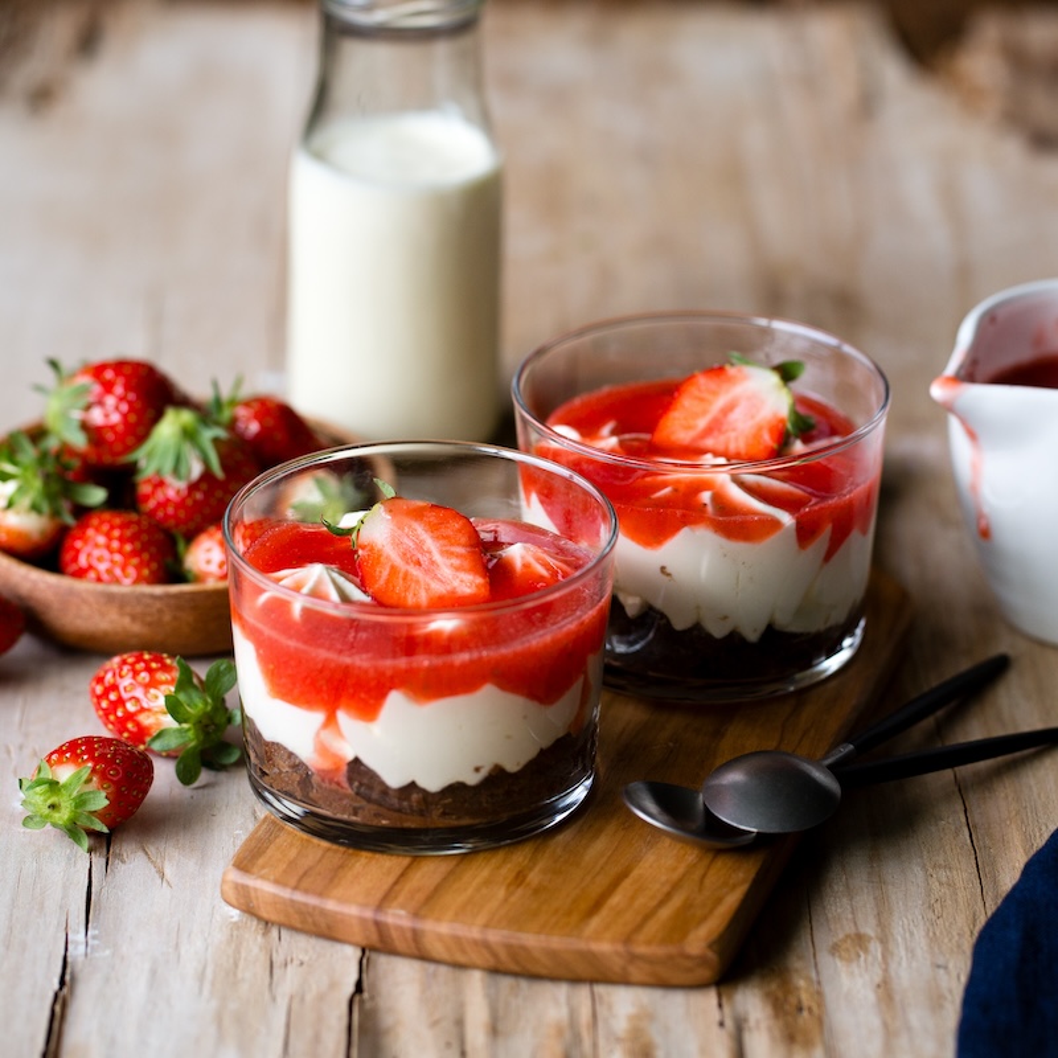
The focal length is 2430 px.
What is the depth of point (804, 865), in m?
0.525
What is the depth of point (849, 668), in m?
0.582
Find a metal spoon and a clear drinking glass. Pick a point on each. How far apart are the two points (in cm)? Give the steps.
Metal spoon: at (815, 782), depth: about 51.9 cm
Clear drinking glass: at (419, 672), depth: about 48.8 cm
Gap in the image plane: about 8.7 cm
Depth gap = 51.9 - 48.8 = 3.1 cm
Straight-line distance = sqrt(gap in the image plane^2 + depth gap^2) = sqrt(8.7^2 + 3.1^2) = 9.2 cm
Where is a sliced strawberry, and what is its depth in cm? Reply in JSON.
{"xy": [732, 413], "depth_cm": 56.3}
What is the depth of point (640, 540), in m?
0.544
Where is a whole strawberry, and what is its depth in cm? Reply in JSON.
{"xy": [168, 709], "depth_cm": 54.1}
